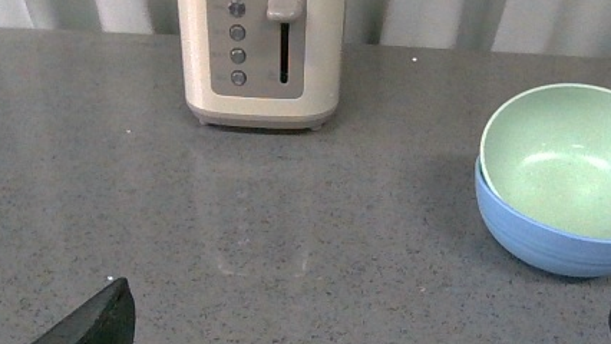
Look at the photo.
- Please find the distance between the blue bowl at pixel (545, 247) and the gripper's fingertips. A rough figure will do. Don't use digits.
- twenty-nine centimetres
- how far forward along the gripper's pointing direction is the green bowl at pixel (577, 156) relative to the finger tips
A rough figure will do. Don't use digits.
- thirty-two centimetres
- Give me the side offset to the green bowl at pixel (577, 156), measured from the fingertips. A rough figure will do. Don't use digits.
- right twenty centimetres
